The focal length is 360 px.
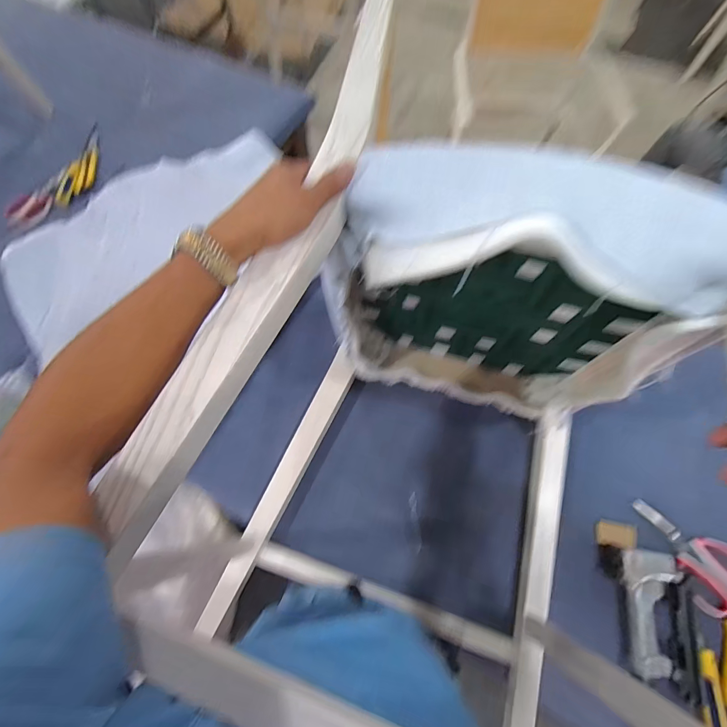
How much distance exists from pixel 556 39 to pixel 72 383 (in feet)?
6.818

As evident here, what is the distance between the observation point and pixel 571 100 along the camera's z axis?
1.616 m

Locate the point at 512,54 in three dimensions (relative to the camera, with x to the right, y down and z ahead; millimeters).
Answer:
(639, -1325, 1547)

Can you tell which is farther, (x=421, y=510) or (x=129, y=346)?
(x=421, y=510)

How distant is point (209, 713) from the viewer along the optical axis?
0.218 metres

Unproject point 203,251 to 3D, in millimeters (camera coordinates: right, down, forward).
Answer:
(-132, -92, 297)

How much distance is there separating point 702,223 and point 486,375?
44.9cm

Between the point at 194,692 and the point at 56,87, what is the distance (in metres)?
1.531

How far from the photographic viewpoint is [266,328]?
0.325 meters

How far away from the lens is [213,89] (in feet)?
3.293

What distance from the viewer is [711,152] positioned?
1.385 metres

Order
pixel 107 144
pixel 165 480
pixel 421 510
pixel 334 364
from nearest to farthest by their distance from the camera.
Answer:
pixel 165 480 < pixel 421 510 < pixel 334 364 < pixel 107 144

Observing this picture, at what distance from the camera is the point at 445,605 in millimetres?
580

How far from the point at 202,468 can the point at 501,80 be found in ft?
6.592

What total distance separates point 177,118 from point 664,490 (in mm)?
1409

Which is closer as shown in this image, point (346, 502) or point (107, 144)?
point (346, 502)

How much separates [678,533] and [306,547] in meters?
0.648

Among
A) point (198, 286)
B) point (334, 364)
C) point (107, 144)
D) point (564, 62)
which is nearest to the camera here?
point (198, 286)

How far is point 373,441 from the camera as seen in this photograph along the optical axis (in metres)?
0.701

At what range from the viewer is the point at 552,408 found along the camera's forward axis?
0.633 metres

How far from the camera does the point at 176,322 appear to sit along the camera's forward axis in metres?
0.303

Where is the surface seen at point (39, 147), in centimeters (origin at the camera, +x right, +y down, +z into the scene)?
(-93.9, -62.7, 104.6)
